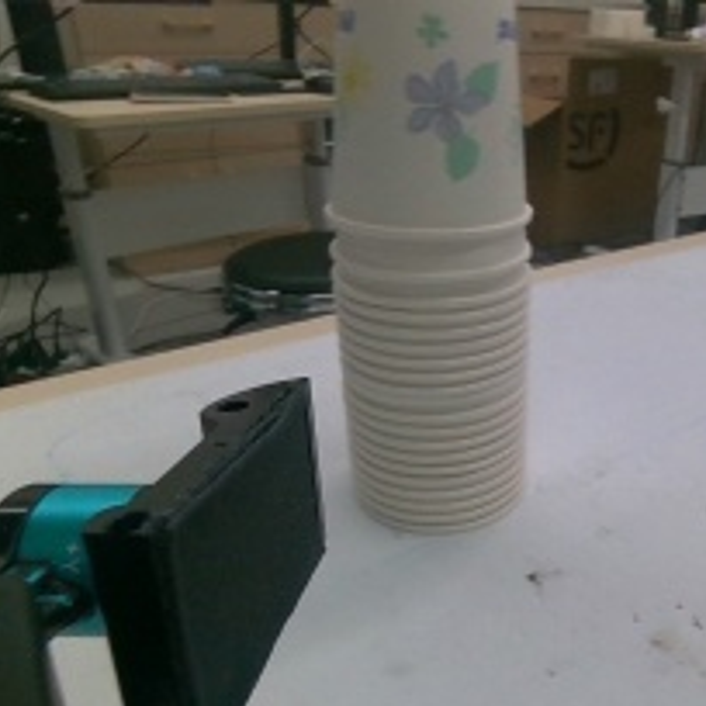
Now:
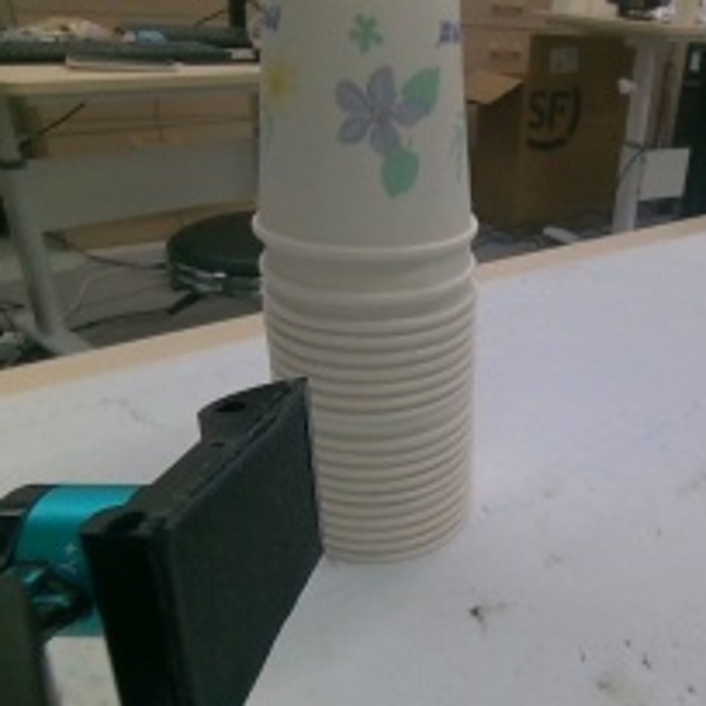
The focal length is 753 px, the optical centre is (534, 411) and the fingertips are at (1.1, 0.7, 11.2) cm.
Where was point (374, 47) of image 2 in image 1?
[439, 43]
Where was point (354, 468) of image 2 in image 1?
[415, 441]
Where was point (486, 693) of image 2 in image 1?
[544, 649]
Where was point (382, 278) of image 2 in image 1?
[444, 258]
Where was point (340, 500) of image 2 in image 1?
[402, 472]
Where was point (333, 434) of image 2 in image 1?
[395, 407]
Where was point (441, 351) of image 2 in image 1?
[499, 328]
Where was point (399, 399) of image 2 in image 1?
[459, 375]
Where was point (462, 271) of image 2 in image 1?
[517, 255]
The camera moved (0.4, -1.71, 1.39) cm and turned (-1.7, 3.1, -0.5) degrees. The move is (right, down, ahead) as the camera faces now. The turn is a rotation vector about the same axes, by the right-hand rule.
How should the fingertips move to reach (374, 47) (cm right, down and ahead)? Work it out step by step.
Match in image 1: (439, 43)
Lens distortion: small
Without the rotation = (439, 43) rotated by (1.7, -3.1, 0.5) degrees = (399, 11)
Disparity in y = 11 - 47 = -36 px
Pixels from centre = 11 - 411 = -400 px
Depth = (focal length * move down - pixels from centre * move ahead) / disparity = (753 * (-1.71) - (-400) * 1.39) / (-36) = (-1287.63 - (-556)) / (-36) = -731.63 / (-36) = 20.3 cm
Right of the camera = (x - centre x) * depth / focal length = (374 - 534) * 20.3 / 753 = -4.3 cm
Down from the camera = (y - centre y) * depth / focal length = (47 - 411) * 20.3 / 753 = -9.8 cm
From the fingertips = (right, down, depth) - fingertips = (-4.3, -9.8, 20.3) - (1.1, 0.7, 11.2) = (-5.4, -10.5, 9.1) cm
Between the fingers? no
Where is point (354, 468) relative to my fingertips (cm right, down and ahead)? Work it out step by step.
Match in image 1: (415, 441)
Lens distortion: small
Without the rotation = (415, 441) rotated by (1.7, -3.1, 0.5) degrees = (373, 418)
Disparity in y = 418 - 468 = -50 px
Pixels from centre = 418 - 411 = 7 px
Depth = (focal length * move down - pixels from centre * move ahead) / disparity = (753 * (-1.71) - 7 * 1.39) / (-50) = (-1287.63 - 9.73) / (-50) = -1297.36 / (-50) = 25.9 cm
Right of the camera = (x - centre x) * depth / focal length = (354 - 534) * 25.9 / 753 = -6.2 cm
Down from the camera = (y - centre y) * depth / focal length = (468 - 411) * 25.9 / 753 = 2.0 cm
From the fingertips = (right, down, depth) - fingertips = (-6.2, 2.0, 25.9) - (1.1, 0.7, 11.2) = (-7.3, 1.3, 14.7) cm
Between the fingers? no
